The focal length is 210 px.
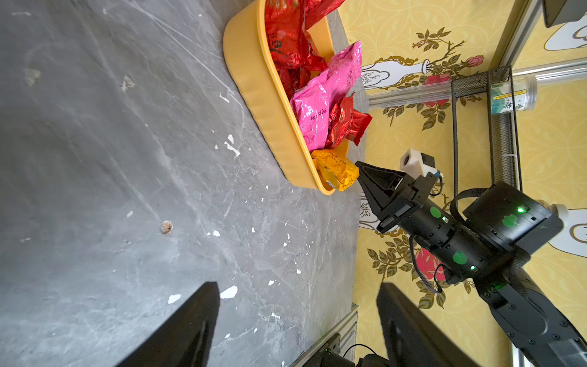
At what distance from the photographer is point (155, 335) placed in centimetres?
6.6

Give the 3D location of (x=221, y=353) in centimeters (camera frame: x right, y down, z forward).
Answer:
(-7.9, 17.7, 22.0)

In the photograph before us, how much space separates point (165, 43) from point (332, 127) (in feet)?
0.64

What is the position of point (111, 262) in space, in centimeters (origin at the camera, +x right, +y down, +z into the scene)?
(-12.5, 5.4, 14.0)

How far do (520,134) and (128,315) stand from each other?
94.4cm

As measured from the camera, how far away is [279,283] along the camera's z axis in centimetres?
31.1

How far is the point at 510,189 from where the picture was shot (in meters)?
0.25

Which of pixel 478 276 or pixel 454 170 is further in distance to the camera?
pixel 454 170

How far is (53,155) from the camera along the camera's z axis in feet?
0.38

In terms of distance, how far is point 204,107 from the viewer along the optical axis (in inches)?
7.76

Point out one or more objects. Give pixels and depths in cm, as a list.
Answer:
- storage box (254, 79): 20.1 cm
- orange-yellow tea bag (336, 170): 26.5 cm

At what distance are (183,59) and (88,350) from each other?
0.685 feet

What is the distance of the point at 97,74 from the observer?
0.432 ft

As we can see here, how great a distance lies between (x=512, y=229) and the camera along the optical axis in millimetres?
241

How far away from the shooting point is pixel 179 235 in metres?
0.18

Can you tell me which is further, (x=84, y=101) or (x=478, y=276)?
(x=478, y=276)

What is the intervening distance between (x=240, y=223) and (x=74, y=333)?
141mm

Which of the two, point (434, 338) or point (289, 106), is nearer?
point (434, 338)
